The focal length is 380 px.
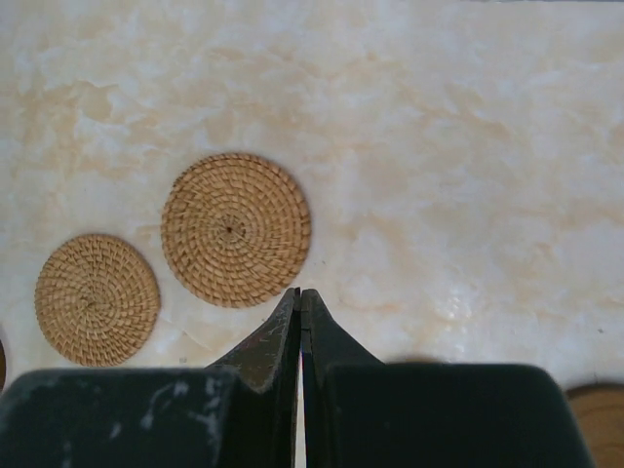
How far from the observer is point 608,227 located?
0.237 m

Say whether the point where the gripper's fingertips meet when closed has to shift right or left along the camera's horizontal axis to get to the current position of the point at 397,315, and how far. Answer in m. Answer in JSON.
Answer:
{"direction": "right", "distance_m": 0.061}

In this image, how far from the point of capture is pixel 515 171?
0.242m

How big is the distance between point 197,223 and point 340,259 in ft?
0.338

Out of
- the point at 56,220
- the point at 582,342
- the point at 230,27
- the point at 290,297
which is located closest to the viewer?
the point at 290,297

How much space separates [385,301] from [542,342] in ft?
0.339

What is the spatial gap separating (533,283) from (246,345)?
0.223m

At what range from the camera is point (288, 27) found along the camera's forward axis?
0.846 ft

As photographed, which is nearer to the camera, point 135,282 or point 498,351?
point 498,351

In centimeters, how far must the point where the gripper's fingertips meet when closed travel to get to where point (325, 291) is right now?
11.5

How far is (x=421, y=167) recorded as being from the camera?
250 millimetres

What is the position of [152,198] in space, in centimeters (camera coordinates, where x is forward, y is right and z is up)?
(27.5, -11.5, 2.8)

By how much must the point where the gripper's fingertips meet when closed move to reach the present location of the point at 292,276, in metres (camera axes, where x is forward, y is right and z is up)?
(0.112, -0.009, -0.007)

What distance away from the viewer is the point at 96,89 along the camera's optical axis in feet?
0.909

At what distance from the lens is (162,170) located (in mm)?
273

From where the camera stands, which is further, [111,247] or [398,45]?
[111,247]

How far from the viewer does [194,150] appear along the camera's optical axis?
0.269 m

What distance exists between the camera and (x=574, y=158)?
238 millimetres

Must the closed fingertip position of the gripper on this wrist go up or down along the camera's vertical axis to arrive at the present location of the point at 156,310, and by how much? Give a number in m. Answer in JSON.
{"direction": "down", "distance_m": 0.033}

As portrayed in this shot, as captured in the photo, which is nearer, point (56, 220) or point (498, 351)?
point (498, 351)

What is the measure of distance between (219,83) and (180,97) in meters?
0.030

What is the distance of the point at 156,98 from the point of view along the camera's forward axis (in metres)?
0.271

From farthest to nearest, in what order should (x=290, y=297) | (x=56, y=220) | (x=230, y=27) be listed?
(x=56, y=220) → (x=230, y=27) → (x=290, y=297)

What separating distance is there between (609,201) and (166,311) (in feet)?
1.000

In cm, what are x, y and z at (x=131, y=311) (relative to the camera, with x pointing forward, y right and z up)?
(27.6, -13.2, -5.4)

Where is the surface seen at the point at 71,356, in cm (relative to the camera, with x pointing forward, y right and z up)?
(28.5, -18.1, -9.0)

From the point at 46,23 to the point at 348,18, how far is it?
22.4 cm
